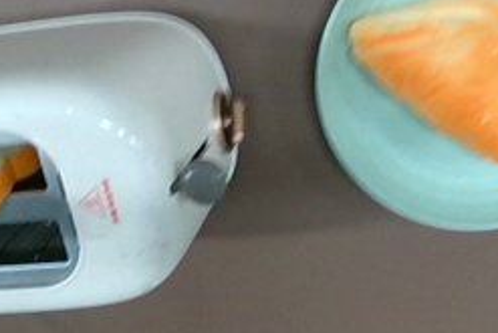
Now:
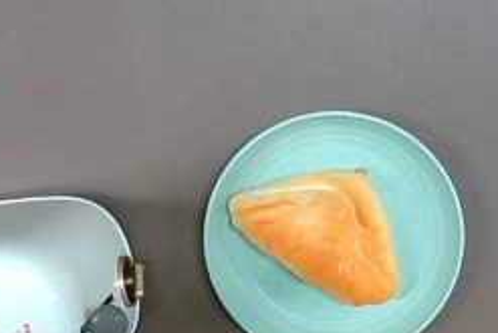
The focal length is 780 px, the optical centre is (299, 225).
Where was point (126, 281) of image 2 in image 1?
[222, 123]
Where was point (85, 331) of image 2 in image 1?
[175, 190]
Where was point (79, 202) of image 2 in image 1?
[167, 25]
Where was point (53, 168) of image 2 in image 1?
out of view
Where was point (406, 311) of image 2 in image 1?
out of view
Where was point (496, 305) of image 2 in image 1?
out of view
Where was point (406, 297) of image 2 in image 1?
out of view
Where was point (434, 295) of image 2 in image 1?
out of view
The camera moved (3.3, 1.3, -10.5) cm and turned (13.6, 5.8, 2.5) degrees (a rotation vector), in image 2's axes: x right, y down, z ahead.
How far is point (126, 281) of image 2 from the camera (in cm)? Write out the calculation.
Same point in image 1: (222, 123)
Lens distortion: small
With the camera's turn undone = (222, 123) rotated by (-13.6, -5.8, -2.5) degrees = (141, 314)
Shift in y = 314 - 281 = 33 px
Pixels from centre = 314 - 225 = 89 px
Depth = (focal length * move down - pixels from centre * move ahead) / shift = (780 * 1.3 - 89 * (-10.5)) / 33 = (1014 - (-934.5)) / 33 = 1948.5 / 33 = 59.0 cm
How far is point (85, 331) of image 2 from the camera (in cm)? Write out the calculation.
Same point in image 1: (175, 190)
Lens distortion: small
With the camera's turn undone = (175, 190) rotated by (-13.6, -5.8, -2.5) degrees = (92, 386)
Shift in y = 386 - 331 = 55 px
Pixels from centre = 386 - 225 = 161 px
Depth = (focal length * move down - pixels from centre * move ahead) / shift = (780 * 1.3 - 161 * (-10.5)) / 55 = (1014 - (-1690.5)) / 55 = 2704.5 / 55 = 49.2 cm
